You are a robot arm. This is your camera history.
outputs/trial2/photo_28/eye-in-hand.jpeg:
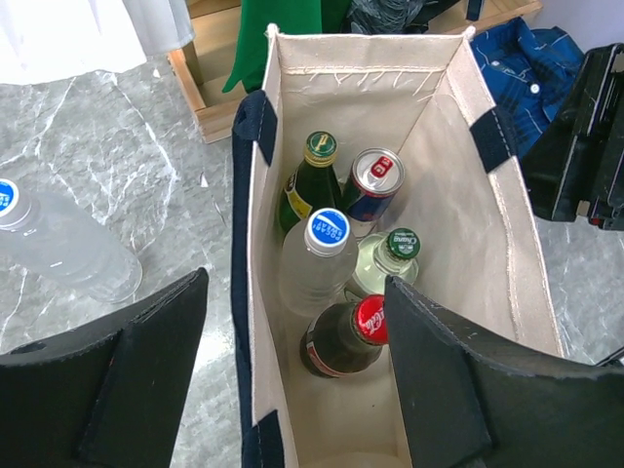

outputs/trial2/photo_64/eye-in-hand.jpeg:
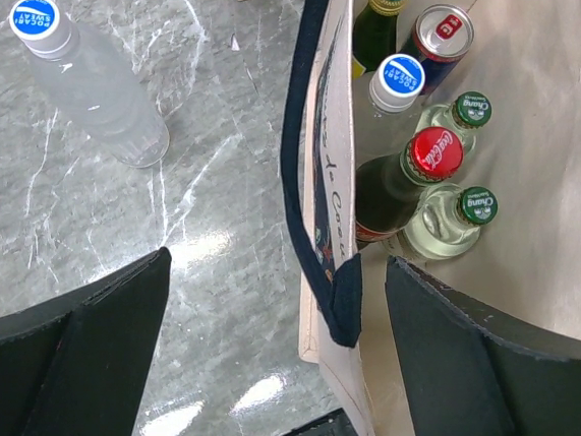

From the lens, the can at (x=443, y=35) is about 13.1 inches away.
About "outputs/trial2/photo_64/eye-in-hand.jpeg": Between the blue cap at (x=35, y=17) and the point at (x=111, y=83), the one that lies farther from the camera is the point at (x=111, y=83).
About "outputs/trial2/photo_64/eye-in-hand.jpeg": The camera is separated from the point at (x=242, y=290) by 16.5 inches.
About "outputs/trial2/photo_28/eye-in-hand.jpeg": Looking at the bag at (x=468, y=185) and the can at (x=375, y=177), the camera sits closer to the bag.
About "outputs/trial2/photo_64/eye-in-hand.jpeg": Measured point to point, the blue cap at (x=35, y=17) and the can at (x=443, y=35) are 11.9 inches apart.
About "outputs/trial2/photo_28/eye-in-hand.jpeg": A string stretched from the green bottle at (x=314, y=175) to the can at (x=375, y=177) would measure 2.7 inches.
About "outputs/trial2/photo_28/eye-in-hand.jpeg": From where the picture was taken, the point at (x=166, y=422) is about 4.3 inches away.
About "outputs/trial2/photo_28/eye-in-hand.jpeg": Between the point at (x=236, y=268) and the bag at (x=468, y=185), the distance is 7.3 inches.
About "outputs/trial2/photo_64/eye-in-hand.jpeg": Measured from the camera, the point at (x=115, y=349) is 4.1 inches away.
